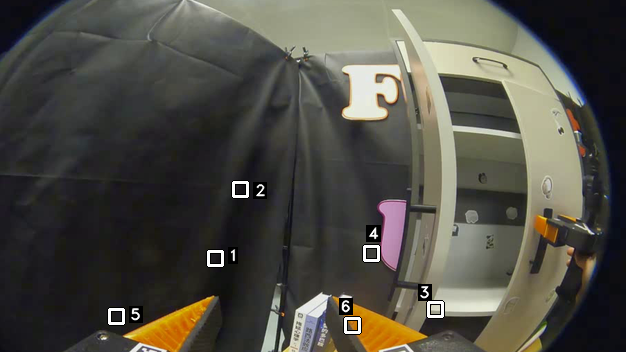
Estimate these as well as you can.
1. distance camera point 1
~471 millimeters
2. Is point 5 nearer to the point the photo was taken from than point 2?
Yes
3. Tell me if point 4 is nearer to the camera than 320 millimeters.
No
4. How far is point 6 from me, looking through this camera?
~94 millimeters
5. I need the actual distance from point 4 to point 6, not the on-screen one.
~679 millimeters
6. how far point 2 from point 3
~590 millimeters
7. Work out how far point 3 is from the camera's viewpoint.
~351 millimeters
